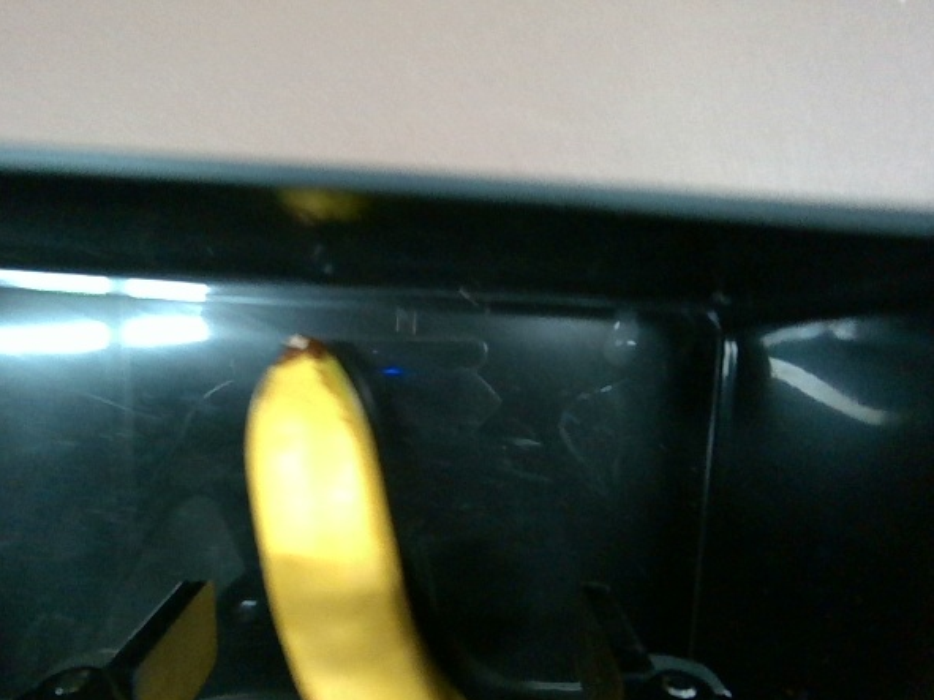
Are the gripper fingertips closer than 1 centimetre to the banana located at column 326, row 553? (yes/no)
no
